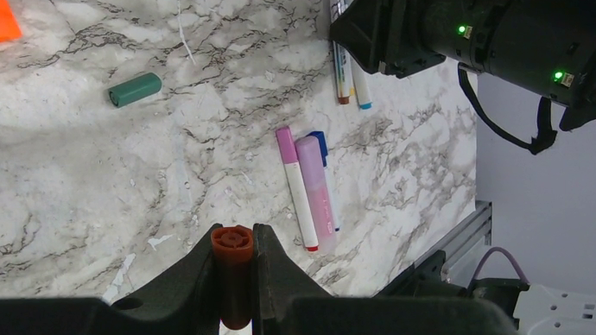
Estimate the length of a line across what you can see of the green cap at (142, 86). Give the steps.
True size ≈ 3.2 cm
Endpoints: (111, 99), (160, 80)
Size in the image = √((160 - 111)² + (99 - 80)²) = 53 px
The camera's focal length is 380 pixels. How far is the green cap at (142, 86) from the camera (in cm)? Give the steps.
Depth = focal length · true size / size in the image = 380 · 3.2 / 53 = 22.9 cm
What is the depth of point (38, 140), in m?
0.198
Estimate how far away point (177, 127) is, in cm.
25.5
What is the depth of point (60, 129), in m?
0.205
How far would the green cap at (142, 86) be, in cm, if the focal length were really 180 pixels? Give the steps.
Depth = focal length · true size / size in the image = 180 · 3.2 / 53 = 10.9 cm
